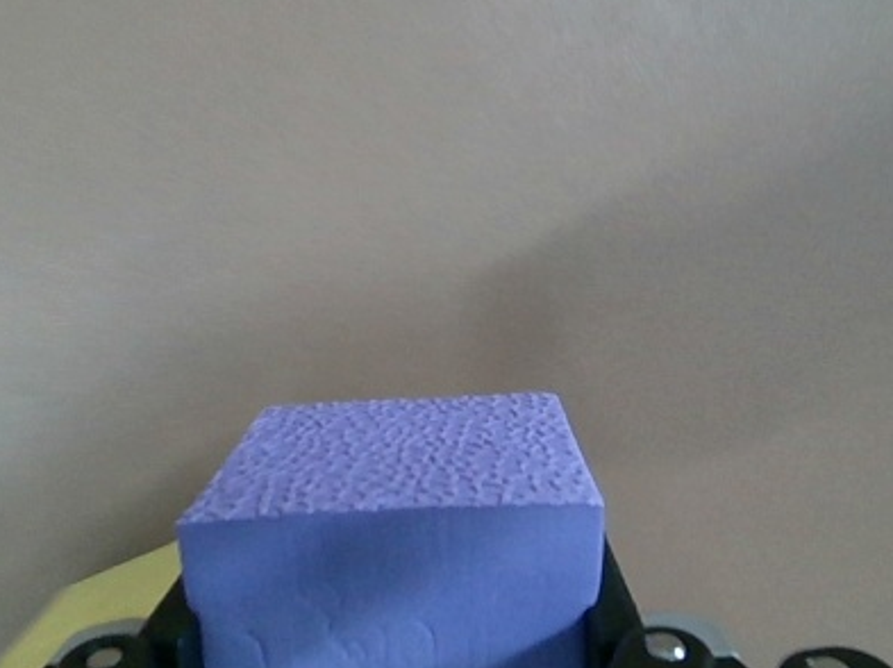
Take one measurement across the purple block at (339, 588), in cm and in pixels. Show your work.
Real size ≈ 5.9 cm
Endpoints: (187, 588), (596, 588)
Apparent size = 596 - 187 = 409 px
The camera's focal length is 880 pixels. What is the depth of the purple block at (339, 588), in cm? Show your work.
Depth = focal length × real size / apparent size = 880 × 5.9 / 409 = 12.7 cm
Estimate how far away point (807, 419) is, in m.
0.263
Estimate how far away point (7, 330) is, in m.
0.262
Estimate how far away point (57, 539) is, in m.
0.269
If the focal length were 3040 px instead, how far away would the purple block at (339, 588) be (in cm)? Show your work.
Depth = focal length × real size / apparent size = 3040 × 5.9 / 409 = 43.9 cm
